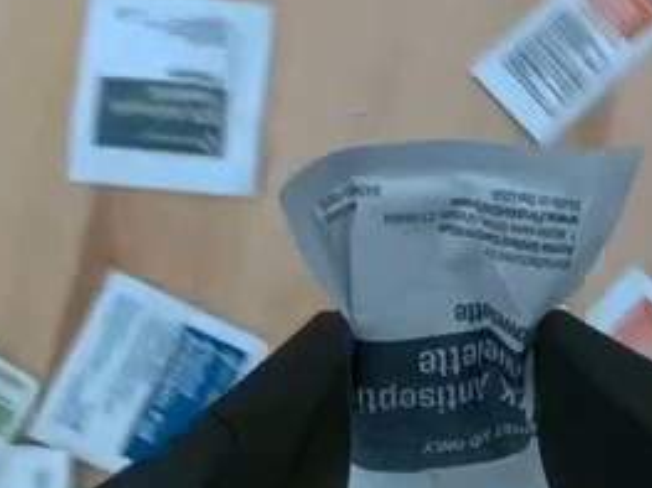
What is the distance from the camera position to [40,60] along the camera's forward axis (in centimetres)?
23.3

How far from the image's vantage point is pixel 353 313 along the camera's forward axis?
0.103 meters

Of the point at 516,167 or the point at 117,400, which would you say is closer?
the point at 516,167

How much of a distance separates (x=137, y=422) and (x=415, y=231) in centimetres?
15.1

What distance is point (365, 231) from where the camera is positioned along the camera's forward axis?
3.92 inches

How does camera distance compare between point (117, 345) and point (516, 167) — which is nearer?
point (516, 167)

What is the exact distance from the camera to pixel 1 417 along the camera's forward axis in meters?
0.226

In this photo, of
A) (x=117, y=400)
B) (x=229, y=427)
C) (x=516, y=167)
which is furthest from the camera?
(x=117, y=400)

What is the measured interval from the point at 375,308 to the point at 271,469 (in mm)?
40

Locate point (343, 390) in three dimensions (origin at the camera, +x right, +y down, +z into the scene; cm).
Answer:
(0.2, 1.6, 8.9)

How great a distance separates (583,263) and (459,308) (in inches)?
0.66

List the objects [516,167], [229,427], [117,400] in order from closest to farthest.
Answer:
[229,427]
[516,167]
[117,400]

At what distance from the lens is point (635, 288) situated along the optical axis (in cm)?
22.6

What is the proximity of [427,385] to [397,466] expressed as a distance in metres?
0.013

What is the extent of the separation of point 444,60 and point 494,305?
0.144 meters

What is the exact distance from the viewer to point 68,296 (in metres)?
0.229

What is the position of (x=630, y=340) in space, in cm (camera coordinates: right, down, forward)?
(8.7, 2.8, 22.5)

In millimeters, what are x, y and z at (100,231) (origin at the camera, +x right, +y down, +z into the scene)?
(-63, -4, 230)

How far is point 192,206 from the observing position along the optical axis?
230mm

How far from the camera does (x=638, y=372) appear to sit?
0.082 meters

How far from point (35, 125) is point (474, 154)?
0.170 meters

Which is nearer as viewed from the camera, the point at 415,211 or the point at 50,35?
the point at 415,211

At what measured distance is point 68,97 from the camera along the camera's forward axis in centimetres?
23.2
